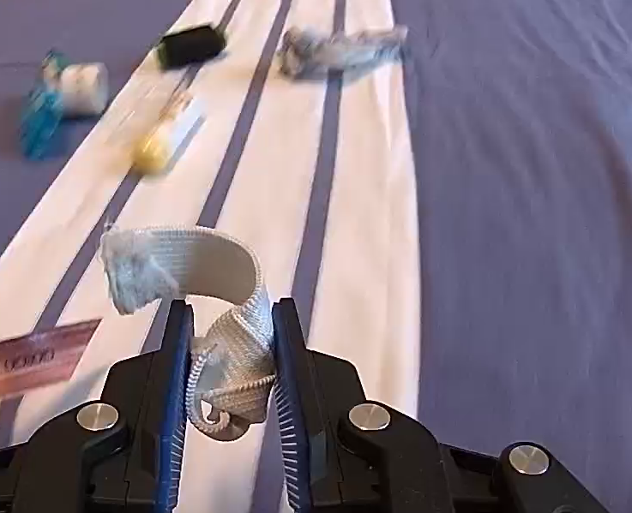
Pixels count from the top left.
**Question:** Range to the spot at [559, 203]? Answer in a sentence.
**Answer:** The estimated depth of the spot at [559, 203] from the camera is 24.6 cm.

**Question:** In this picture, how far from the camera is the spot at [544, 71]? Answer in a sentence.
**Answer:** In this image, the depth of the spot at [544, 71] is roughly 34.9 cm.

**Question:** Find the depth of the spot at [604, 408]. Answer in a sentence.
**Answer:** The spot at [604, 408] appears at a camera distance of 17.3 cm.

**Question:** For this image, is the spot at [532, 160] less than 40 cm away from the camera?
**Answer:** Yep.

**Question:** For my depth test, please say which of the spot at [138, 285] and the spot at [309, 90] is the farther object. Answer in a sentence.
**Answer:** Between the spot at [138, 285] and the spot at [309, 90], the greater distance from the camera belongs to the spot at [309, 90].

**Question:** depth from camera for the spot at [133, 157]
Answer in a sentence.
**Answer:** The z-distance from the camera to the spot at [133, 157] is 28.8 cm.

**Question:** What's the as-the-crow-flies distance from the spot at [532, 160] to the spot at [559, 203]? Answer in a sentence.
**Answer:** From the spot at [532, 160] to the spot at [559, 203] it is 3.7 cm.

